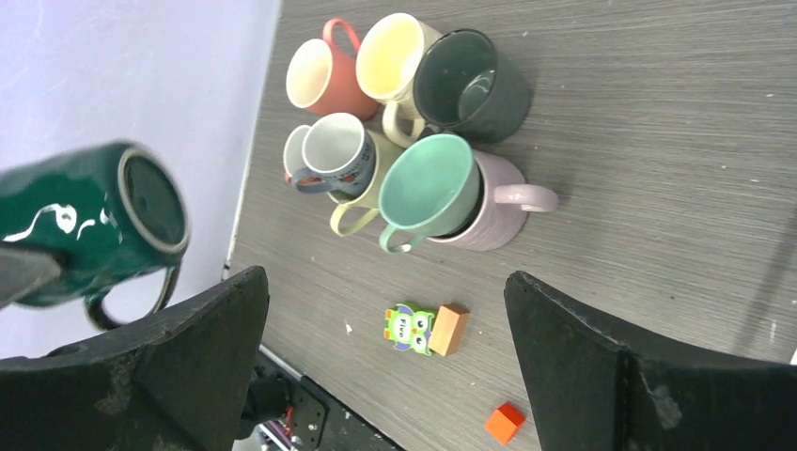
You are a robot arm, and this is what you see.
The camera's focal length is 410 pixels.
Prompt: Viewed upside down, would the dark green mug seen at (92, 207) look higher in the photo than the brown block seen at (452, 315)?
A) yes
B) no
Response: B

Prompt: Treating the picture as a map oriented with south at the top, which is further south: the dark green mug seen at (92, 207) or the brown block seen at (452, 315)?
A) the dark green mug
B) the brown block
Response: A

Prompt: Panning which way, left or right, would carry the dark green mug seen at (92, 207) out of view before it ever reaches the centre?
A) right
B) left
Response: A

Prompt: Suppose the image were accidentally flipped horizontally. Would the dark green mug seen at (92, 207) then show up to the right or left of the brown block seen at (452, 315)?
A) right
B) left
Response: A

